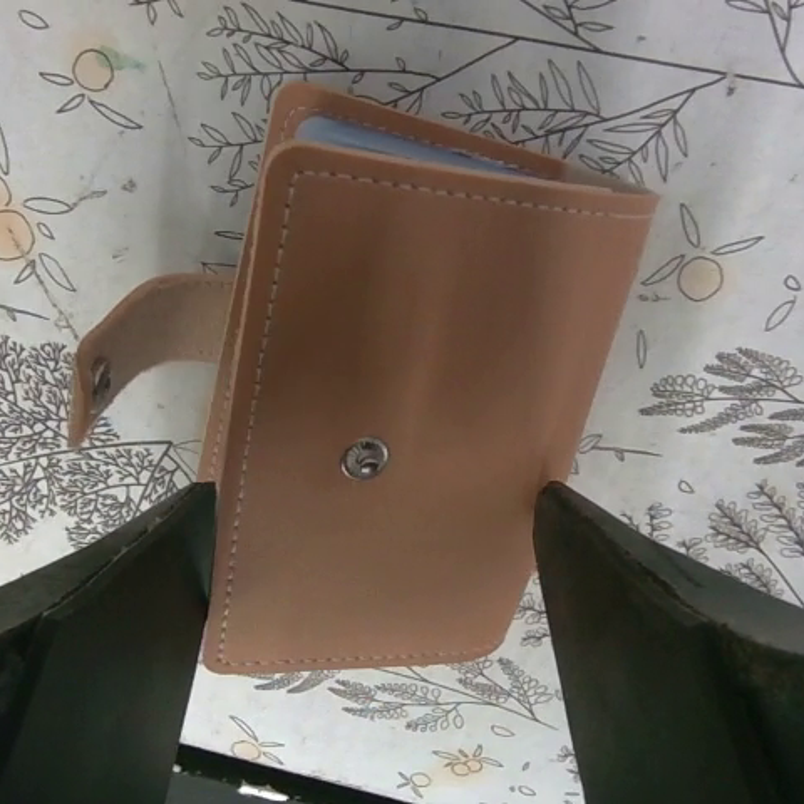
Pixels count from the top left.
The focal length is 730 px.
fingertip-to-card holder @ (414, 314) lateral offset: right: 7 millimetres
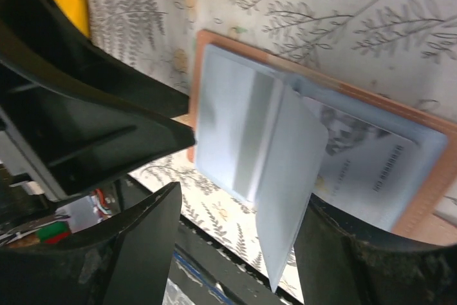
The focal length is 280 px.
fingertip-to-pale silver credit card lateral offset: right: 63 millimetres
